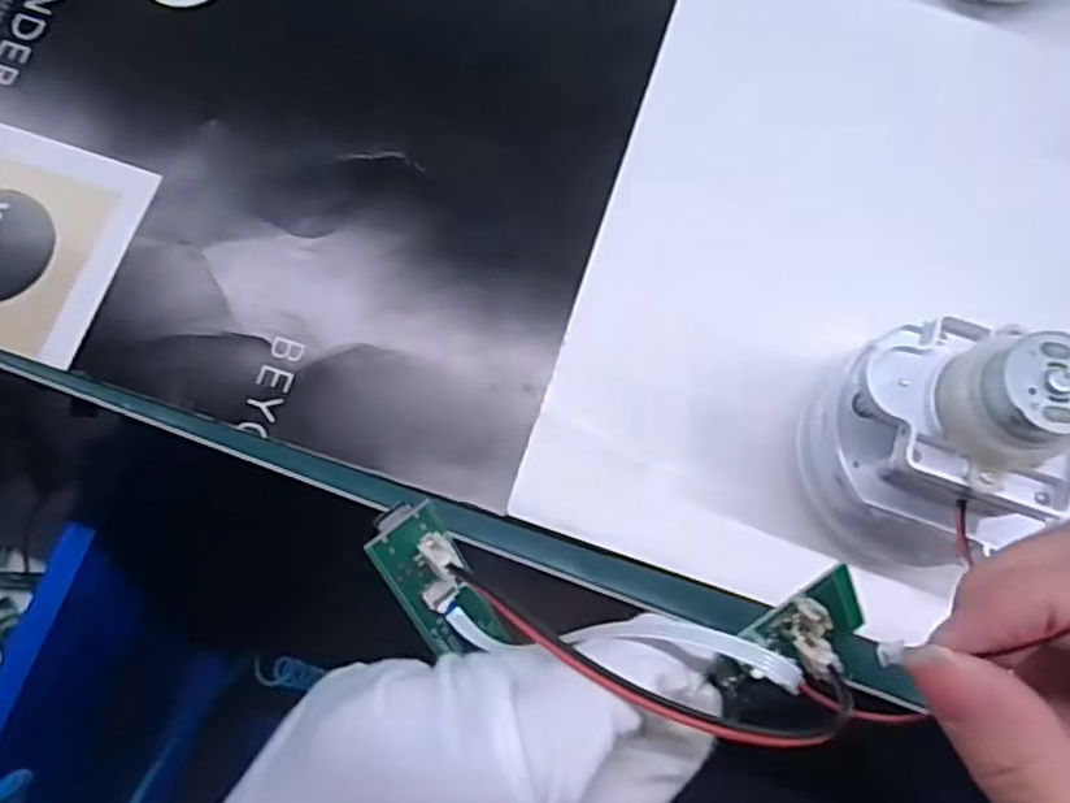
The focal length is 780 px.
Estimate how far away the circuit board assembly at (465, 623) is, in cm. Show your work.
Opposite edges: (376, 569), (848, 689)
Real span ≈ 10.6 cm
Span in the image = sqrt((848 - 376)^2 + (689 - 569)^2) = 487 px
Depth = focal length * real span / span in the image = 780 * 10.6 / 487 = 17.0 cm
